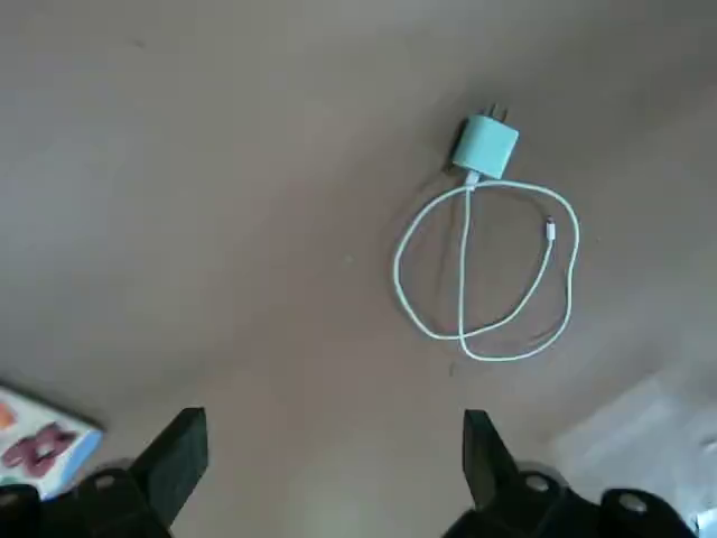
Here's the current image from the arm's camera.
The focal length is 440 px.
Input: Does the small connector near [486, 142] lie on the left-hand or right-hand side of the gripper?
Output: right
Input: Forward distance along the gripper's pointing direction, fingertips to the small connector near [486, 142], in centimeters?
Output: 22.5
Input: how much up/down does the arm need to go, in the end effector's frame, to face the small connector near [486, 142] straight on
(in centimeters) Count down as positive.
Output: -13.3
